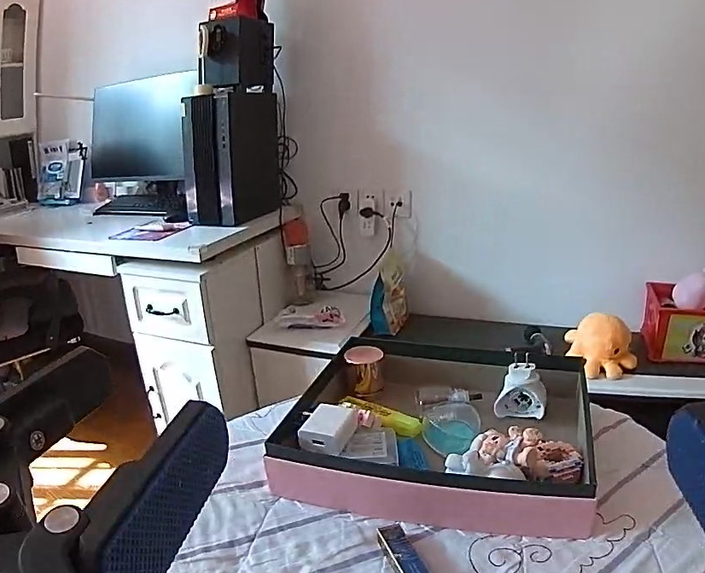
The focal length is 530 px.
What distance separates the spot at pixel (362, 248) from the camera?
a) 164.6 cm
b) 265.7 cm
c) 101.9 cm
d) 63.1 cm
a) 164.6 cm
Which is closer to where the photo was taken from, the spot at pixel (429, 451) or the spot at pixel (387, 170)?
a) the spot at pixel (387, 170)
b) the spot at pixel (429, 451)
b) the spot at pixel (429, 451)
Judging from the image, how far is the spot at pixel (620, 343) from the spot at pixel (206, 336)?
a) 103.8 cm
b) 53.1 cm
a) 103.8 cm
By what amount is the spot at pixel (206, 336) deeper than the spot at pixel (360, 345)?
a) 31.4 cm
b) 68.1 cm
b) 68.1 cm
